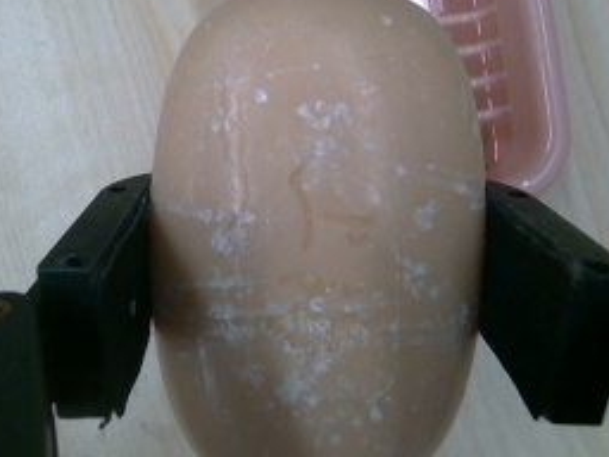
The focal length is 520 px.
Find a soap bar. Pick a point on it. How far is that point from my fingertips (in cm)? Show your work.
Where the fingertips would meet: pixel (299, 210), depth ≈ 11.2 cm
Soap bar: pixel (317, 186), depth ≈ 6.7 cm
Ahead = object depth - fingertip depth = 6.7 - 11.2 = -4.5 cm
Right of the fingertips ≈ -0.1 cm
Down from the fingertips ≈ -0.6 cm
Total distance = √(ahead² + right² + down²) = √((-4.5)² + (-0.1)² + (-0.6)²) = 4.5 cm
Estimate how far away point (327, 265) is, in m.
0.068
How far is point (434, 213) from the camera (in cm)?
6.9
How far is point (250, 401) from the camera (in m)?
0.071
